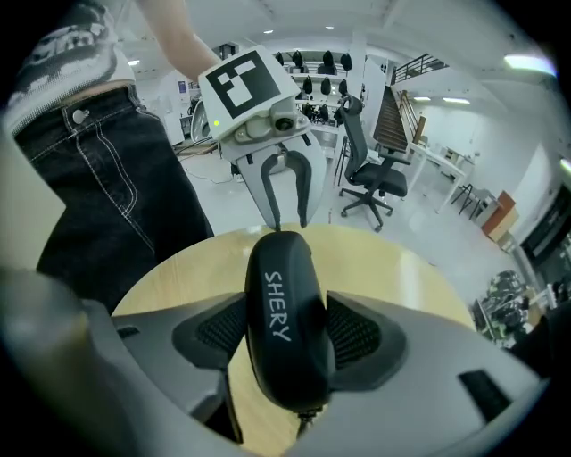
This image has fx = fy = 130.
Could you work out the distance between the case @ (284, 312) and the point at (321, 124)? 251.0 cm
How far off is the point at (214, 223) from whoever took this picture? 129.6 cm
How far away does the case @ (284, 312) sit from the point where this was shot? 7.7 cm
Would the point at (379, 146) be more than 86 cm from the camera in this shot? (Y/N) Y
